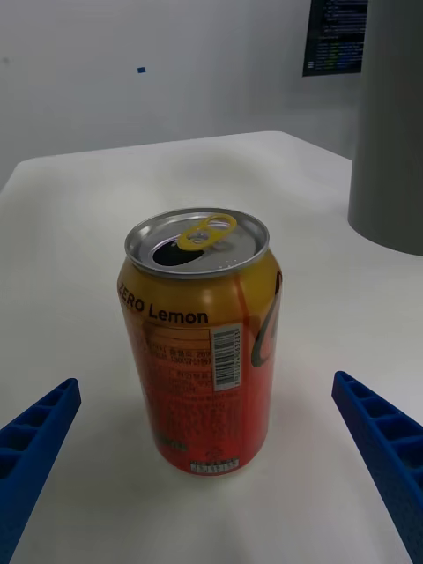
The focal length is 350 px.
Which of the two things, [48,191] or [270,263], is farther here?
[48,191]

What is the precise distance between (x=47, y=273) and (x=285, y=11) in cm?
134.0

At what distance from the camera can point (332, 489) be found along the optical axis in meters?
0.170

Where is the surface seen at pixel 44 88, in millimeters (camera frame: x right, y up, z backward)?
(-544, 653, -1138)

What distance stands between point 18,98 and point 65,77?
17.3cm

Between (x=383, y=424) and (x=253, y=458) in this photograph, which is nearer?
(x=383, y=424)

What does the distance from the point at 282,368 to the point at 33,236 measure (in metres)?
0.337

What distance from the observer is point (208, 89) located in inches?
50.59

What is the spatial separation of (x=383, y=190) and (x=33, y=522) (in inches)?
14.96

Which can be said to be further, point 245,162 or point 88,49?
point 88,49

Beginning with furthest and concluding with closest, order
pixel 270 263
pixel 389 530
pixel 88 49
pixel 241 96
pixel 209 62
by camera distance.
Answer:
pixel 241 96 → pixel 209 62 → pixel 88 49 → pixel 389 530 → pixel 270 263

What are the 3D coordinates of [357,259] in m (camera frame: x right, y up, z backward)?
(0.153, 0.026, -0.353)

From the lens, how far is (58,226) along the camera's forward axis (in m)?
0.439

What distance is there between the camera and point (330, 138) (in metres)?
1.542

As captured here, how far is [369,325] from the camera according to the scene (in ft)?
0.889

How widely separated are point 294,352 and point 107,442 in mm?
137

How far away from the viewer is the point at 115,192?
0.536m

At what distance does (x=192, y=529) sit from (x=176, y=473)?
0.027 metres

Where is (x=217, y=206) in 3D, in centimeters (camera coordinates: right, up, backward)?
(1.3, 11.2, -49.7)

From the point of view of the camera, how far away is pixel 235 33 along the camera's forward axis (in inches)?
47.25

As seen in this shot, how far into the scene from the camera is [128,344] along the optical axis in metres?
0.259

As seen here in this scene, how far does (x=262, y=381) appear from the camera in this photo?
0.150m

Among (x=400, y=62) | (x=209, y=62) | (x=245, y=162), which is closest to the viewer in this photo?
(x=400, y=62)
